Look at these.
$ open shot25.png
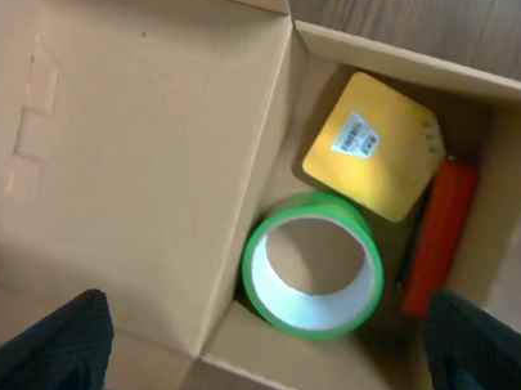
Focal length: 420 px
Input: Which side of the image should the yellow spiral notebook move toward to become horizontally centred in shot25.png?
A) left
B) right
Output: A) left
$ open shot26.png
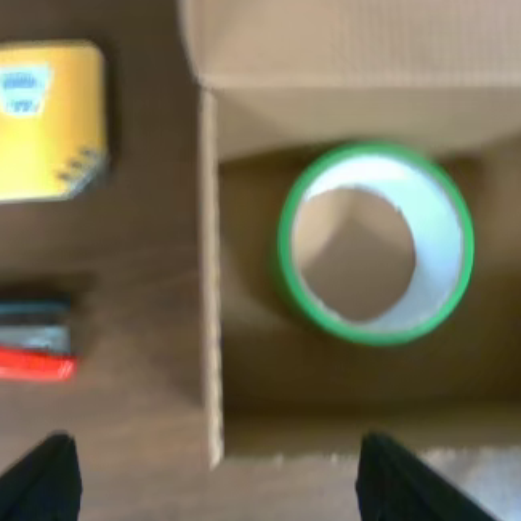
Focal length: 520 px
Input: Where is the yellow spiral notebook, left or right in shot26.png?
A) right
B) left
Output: B) left
